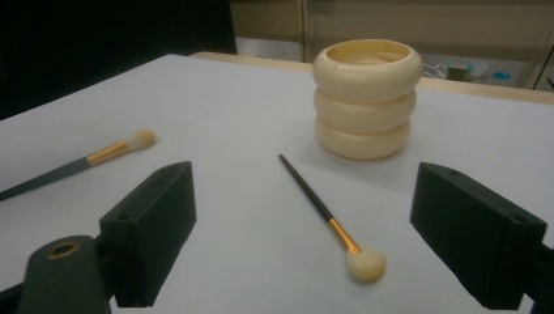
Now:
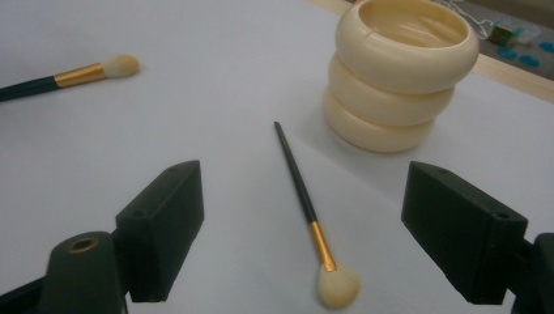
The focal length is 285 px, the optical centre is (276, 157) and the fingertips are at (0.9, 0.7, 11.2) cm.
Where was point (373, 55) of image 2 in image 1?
[344, 78]
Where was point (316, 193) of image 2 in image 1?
[327, 199]
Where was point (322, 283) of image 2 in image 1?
[350, 263]
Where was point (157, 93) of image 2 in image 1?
[174, 154]
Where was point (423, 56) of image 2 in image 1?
[382, 71]
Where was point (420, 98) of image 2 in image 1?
[390, 104]
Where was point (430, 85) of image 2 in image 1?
[394, 91]
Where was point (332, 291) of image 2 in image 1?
[362, 266]
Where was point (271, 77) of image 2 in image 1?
[267, 125]
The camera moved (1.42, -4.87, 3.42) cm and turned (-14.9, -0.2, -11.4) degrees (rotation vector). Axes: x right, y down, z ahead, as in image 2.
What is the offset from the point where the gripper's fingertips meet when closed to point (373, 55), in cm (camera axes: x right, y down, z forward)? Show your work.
In image 1: (344, 78)
Lens distortion: small
With the camera's turn undone = (344, 78) rotated by (14.9, 0.2, 11.4) degrees = (376, 8)
Parallax in y = 8 − 55 = -47 px
Pixels from centre = 8 − 157 = -149 px
Depth = (focal length × move down − pixels from centre × move ahead) / parallax = (285 × (-4.87) − (-149) × 3.42) / (-47) = (-1387.95 − (-509.58)) / (-47) = -878.37 / (-47) = 18.7 cm
Right of the camera = (x − centre x) × depth / focal length = (373 − 276) × 18.7 / 285 = 6.4 cm
Down from the camera = (y − centre y) × depth / focal length = (55 − 157) × 18.7 / 285 = -6.7 cm
From the fingertips = (right, down, depth) − fingertips = (6.4, -6.7, 18.7) − (0.9, 0.7, 11.2) = (5.5, -7.4, 7.5) cm
Between the fingers? no
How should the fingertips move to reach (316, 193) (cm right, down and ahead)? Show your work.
In image 1: (327, 199)
Lens distortion: small
With the camera's turn undone = (327, 199) rotated by (14.9, 0.2, 11.4) degrees = (326, 134)
Parallax in y = 134 − 193 = -59 px
Pixels from centre = 134 − 157 = -23 px
Depth = (focal length × move down − pixels from centre × move ahead) / parallax = (285 × (-4.87) − (-23) × 3.42) / (-59) = (-1387.95 − (-78.66)) / (-59) = -1309.29 / (-59) = 22.2 cm
Right of the camera = (x − centre x) × depth / focal length = (316 − 276) × 22.2 / 285 = 3.1 cm
Down from the camera = (y − centre y) × depth / focal length = (193 − 157) × 22.2 / 285 = 2.8 cm
From the fingertips = (right, down, depth) − fingertips = (3.1, 2.8, 22.2) − (0.9, 0.7, 11.2) = (2.2, 2.1, 11.0) cm
Between the fingers? no
